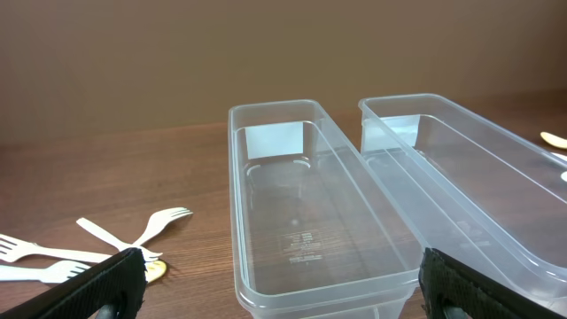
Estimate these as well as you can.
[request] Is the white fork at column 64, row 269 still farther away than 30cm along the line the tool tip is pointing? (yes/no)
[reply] no
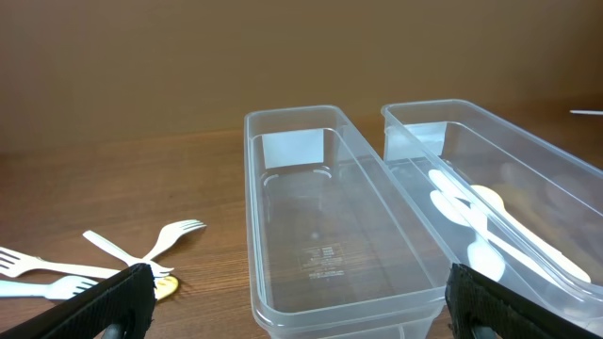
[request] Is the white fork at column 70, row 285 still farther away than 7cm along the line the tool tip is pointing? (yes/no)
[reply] yes
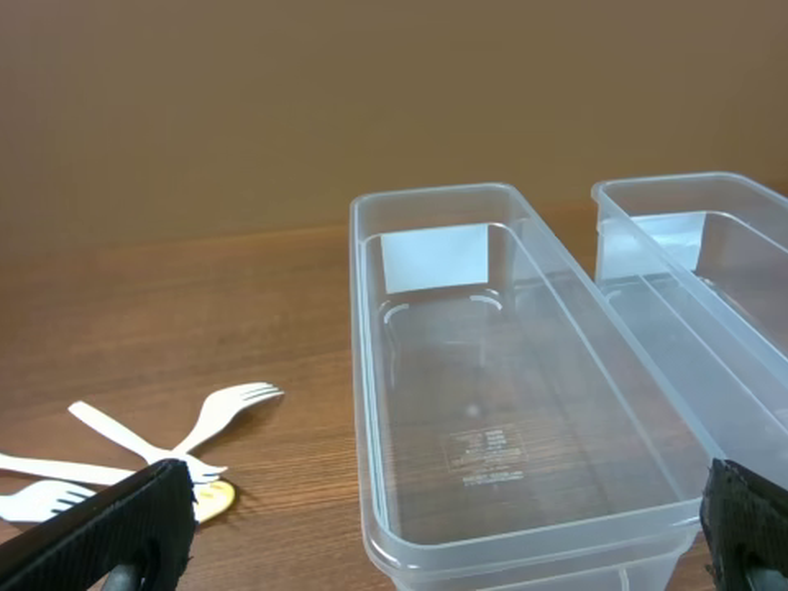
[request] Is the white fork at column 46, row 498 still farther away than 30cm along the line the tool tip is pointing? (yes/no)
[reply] no
